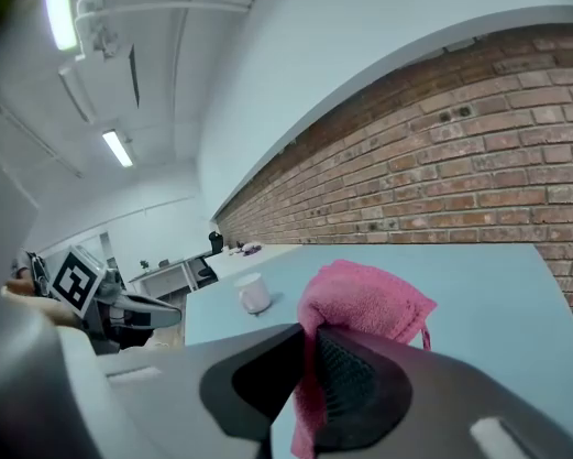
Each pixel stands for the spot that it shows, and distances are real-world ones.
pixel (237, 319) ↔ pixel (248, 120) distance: 129.5 cm
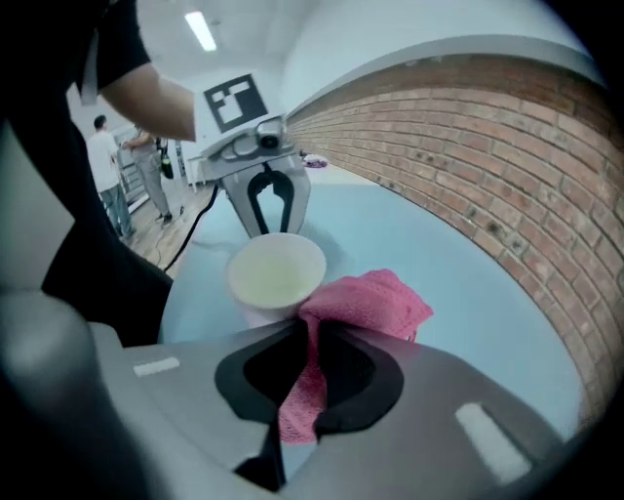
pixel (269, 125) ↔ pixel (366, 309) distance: 17.3 cm
